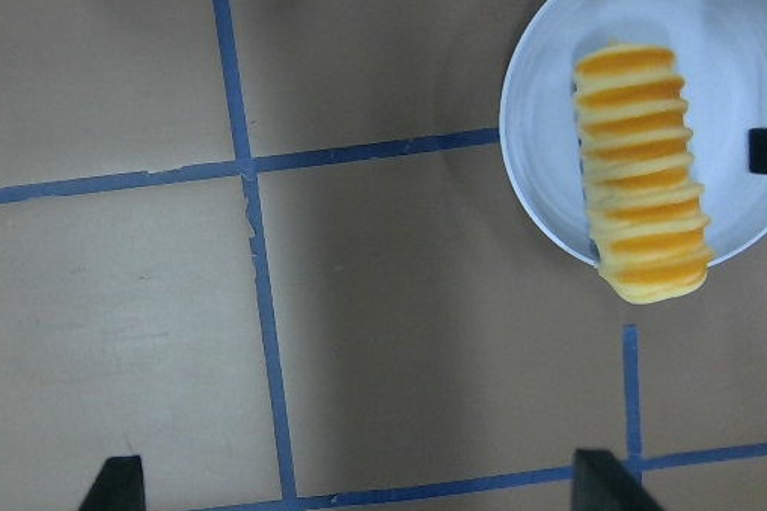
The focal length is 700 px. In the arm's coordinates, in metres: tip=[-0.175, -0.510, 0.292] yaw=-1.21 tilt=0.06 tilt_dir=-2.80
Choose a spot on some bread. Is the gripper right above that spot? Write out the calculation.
Bread: at (648, 222)
Going straight down, the gripper lands at: (319, 227)
Offset right in the picture ~ 0.191 m
Offset up in the picture ~ 0.011 m
Picture right, in the arm's axes = (cos(yaw), sin(yaw)) = (cos(-1.21), sin(-1.21)) = (0.353, -0.936)
Picture up, in the arm's axes = (-sin(yaw), cos(yaw)) = (0.936, 0.353)
Move = offset right * picture right + offset up * picture up = 0.191 * (0.353, -0.936) + 0.011 * (0.936, 0.353) = (0.078, -0.175) m
Goal = tip + move = (-0.175, -0.510) + (0.078, -0.175) = (-0.097, -0.685) m
Distance to move = sqrt(0.078**2 + (-0.175)**2) = 0.192 m
Lined up (within 0.02 m)? 0.192 >= 0.02, so no
